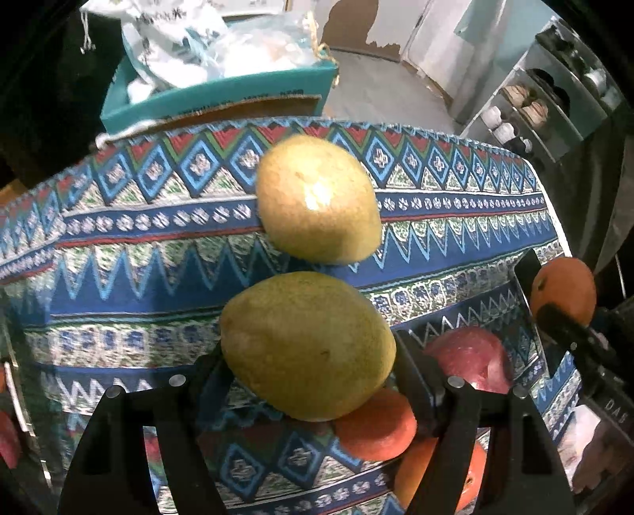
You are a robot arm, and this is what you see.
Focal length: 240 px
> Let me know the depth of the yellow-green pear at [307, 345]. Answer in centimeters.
That's 7.6 cm.
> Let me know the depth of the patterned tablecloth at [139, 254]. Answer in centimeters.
That's 12.4 cm.
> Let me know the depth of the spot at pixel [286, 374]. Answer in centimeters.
That's 7.5 cm.
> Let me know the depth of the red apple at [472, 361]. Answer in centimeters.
That's 10.8 cm.
